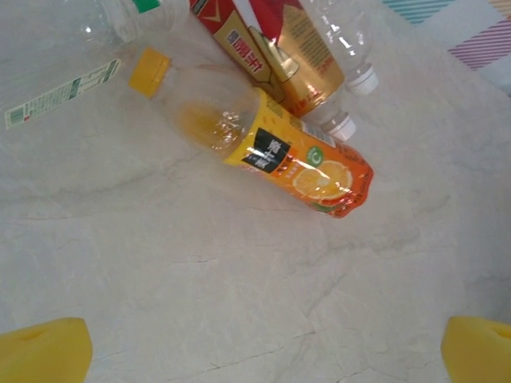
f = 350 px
Cutting away the image from the bottom up, is the orange-label bottle near [281, 156] gone before the white cap near [365, 82]? Yes.
To stack the orange-label bottle near [281, 156] on top of the white cap near [365, 82], which way across the picture must the orange-label bottle near [281, 156] be moved, left or right? Right.
Rejecting the object shown lower in the frame, which of the white cap near [365, 82] or the orange-label bottle near [281, 156] would be chosen? The white cap.
A point further along the ray from the red-label bottle near [264, 40] past the white cap near [365, 82] lies on which side of the white cap near [365, 82], right or left? Right.
